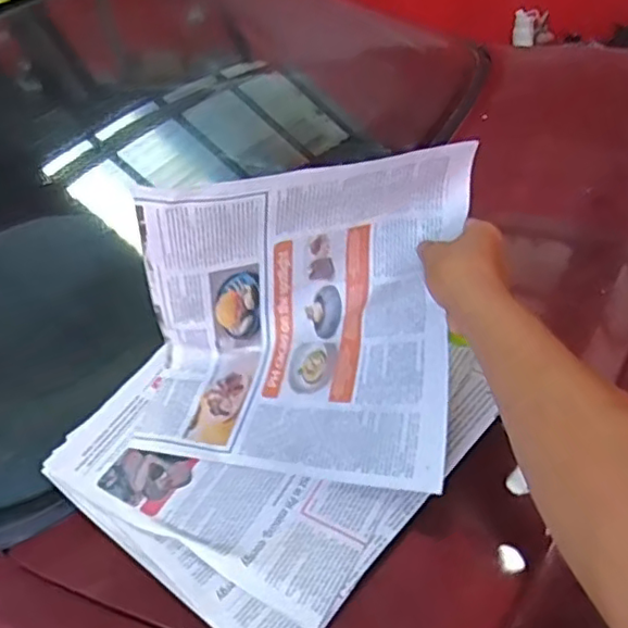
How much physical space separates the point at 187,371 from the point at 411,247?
0.249m

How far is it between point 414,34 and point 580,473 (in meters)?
1.048

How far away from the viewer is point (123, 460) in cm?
59.8

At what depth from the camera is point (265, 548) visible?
0.509 metres

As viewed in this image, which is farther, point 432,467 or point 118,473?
point 118,473

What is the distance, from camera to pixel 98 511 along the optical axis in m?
0.570

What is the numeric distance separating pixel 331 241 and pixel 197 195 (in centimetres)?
13.7

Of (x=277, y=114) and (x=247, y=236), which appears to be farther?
(x=277, y=114)

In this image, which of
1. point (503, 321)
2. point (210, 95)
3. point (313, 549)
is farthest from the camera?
point (210, 95)

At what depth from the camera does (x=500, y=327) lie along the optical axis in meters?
0.436

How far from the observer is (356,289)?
2.028 ft

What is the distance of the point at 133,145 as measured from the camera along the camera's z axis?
6.956 ft

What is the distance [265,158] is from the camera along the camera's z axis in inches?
93.21

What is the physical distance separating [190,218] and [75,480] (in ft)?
0.854

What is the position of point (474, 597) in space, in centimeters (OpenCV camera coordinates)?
(11.3, 19.9, 46.4)

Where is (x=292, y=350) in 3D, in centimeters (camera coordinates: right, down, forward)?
(-2.0, 3.5, 62.7)

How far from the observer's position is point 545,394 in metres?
0.389

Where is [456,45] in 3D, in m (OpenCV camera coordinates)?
(0.253, -0.476, 1.170)

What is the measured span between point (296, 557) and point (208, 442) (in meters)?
0.140

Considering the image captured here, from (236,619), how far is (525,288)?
59.5 cm

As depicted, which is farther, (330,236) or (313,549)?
(330,236)

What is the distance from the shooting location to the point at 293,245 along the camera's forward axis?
0.576m

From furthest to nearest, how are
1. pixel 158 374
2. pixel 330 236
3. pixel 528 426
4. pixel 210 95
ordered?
pixel 210 95
pixel 158 374
pixel 330 236
pixel 528 426
